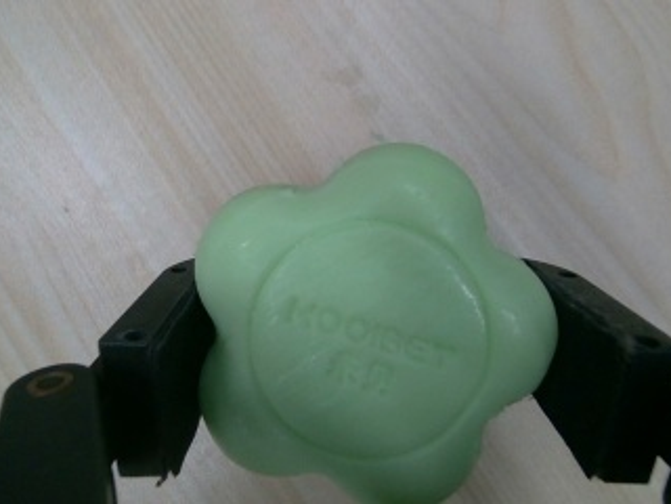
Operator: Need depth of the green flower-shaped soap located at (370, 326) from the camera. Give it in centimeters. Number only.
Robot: 6.8
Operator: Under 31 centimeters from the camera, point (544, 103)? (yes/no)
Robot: Yes
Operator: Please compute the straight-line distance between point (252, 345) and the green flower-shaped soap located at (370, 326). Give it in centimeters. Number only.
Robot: 1.8
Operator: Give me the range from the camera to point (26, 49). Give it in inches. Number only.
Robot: 5.3
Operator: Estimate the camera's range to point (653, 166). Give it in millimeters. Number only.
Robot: 139
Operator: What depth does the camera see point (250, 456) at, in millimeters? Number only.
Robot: 77
